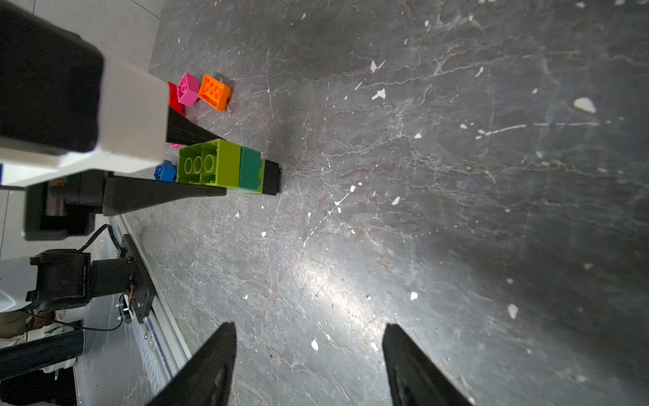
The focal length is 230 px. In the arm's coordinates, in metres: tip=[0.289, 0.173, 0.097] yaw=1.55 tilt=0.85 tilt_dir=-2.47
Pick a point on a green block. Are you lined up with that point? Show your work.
Green block: at (208, 161)
Going straight down, the gripper lands at: (386, 294)
Offset right in the picture ≈ -0.113 m
Offset up in the picture ≈ 0.094 m
Picture right, in the arm's axes = (cos(yaw), sin(yaw)) = (cos(1.55), sin(1.55)) = (0.021, 1.000)
Picture up, in the arm's axes = (-sin(yaw), cos(yaw)) = (-1.000, 0.021)
Move = offset right * picture right + offset up * picture up = -0.113 * (0.021, 1.000) + 0.094 * (-1.000, 0.021) = (-0.096, -0.111) m
Target = tip + move = (0.289, 0.173) + (-0.096, -0.111) = (0.193, 0.062) m
Length of the move = sqrt((-0.096)^2 + (-0.111)^2) = 0.147 m
Lined up (within 0.02 m)? 0.147 >= 0.02, so no
